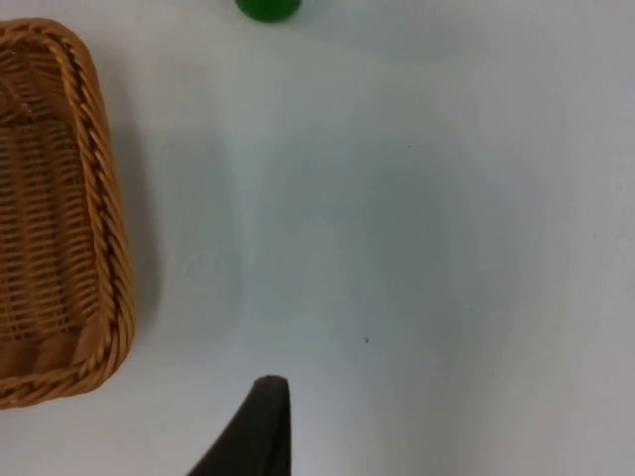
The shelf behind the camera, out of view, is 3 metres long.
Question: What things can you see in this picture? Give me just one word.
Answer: Basket

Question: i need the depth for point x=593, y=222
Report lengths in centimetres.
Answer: 36.2

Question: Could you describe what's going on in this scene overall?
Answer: A mostly bare, pale surface is seen from above, with an empty-looking brown woven basket partly in view at the left. A shiny green object with a rounded edge pokes in at the top, and a dark shape, probably part of the gripper, reaches in from the bottom.

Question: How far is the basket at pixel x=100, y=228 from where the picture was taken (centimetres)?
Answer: 30.0

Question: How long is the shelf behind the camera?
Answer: 3 metres long

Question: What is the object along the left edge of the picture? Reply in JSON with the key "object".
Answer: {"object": "brown wicker basket"}

